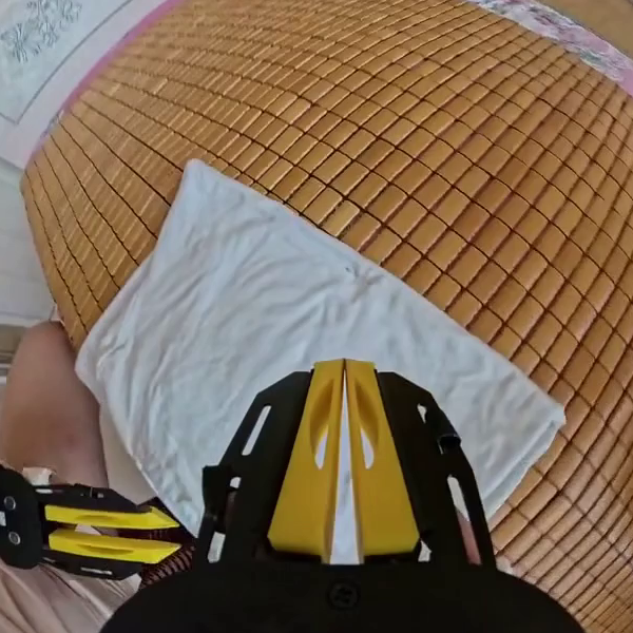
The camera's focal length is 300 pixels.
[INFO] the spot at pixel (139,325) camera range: 27.2 cm.
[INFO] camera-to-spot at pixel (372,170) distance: 24.4 cm.
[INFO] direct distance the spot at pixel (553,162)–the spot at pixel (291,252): 25.9 cm.
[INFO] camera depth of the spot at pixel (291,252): 24.2 cm.
